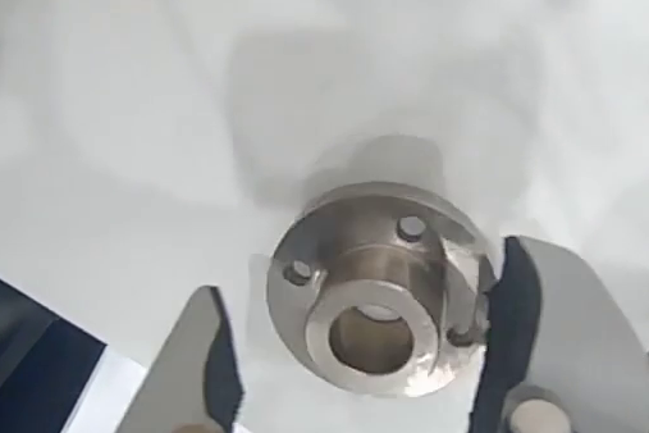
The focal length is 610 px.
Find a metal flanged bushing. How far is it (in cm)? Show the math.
Location: (376, 279)
Opposite edges: (363, 392), (395, 184)
Size in pixels = sqrt((395 - 363)^2 + (392 - 184)^2) = 210 px
Actual size: about 4.5 cm
Depth = focal length * actual size / size in pixels = 610 * 4.5 / 210 = 13.1 cm
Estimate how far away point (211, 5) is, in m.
0.132
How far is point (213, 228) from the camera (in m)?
0.156
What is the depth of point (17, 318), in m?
0.552
